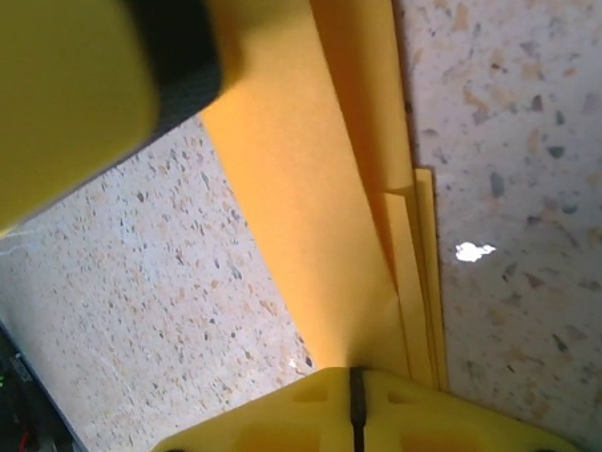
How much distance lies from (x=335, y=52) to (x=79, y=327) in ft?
0.76

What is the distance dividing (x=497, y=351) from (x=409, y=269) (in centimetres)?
1.7

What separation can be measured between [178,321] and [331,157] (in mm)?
99

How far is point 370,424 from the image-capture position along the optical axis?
6.9 cm

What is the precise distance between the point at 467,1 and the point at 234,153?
5.0 cm

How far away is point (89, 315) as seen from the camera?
24.0 centimetres

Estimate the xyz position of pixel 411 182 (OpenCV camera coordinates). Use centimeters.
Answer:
(1.6, -0.6, 7.2)

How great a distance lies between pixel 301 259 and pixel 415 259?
0.081 feet

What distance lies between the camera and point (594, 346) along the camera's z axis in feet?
0.19

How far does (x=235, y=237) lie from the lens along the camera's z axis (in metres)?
0.12

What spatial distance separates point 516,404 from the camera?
0.229 ft

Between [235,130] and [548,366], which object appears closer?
[548,366]

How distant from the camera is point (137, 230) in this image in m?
0.17

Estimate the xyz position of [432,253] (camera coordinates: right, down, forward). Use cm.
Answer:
(1.9, 0.4, 7.4)

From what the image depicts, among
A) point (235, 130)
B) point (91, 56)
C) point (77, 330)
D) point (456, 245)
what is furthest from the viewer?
point (77, 330)

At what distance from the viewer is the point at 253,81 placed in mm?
83

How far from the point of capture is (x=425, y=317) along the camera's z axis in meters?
0.08

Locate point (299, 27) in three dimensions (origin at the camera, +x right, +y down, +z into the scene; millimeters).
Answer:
(0, -28, 72)

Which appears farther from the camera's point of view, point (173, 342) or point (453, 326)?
point (173, 342)

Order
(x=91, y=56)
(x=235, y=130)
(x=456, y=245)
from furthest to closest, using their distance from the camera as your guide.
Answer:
(x=235, y=130) > (x=456, y=245) > (x=91, y=56)

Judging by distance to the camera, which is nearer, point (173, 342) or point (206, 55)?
point (206, 55)

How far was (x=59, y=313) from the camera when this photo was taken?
0.29m

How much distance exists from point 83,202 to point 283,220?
0.449 feet
